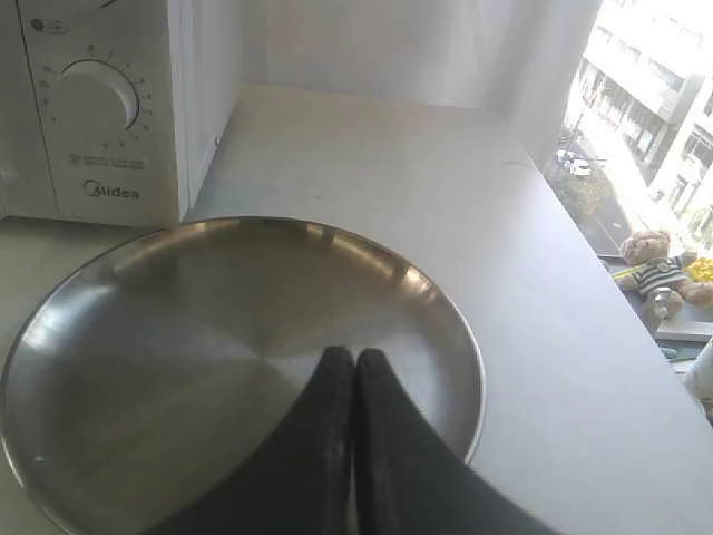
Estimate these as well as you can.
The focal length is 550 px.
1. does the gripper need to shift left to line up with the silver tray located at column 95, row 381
Yep.
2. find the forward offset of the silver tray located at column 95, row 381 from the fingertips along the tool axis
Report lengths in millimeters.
Estimated 139 millimeters.
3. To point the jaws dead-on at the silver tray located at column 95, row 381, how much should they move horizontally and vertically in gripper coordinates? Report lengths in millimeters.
Shift 130 millimeters to the left and 91 millimeters down.
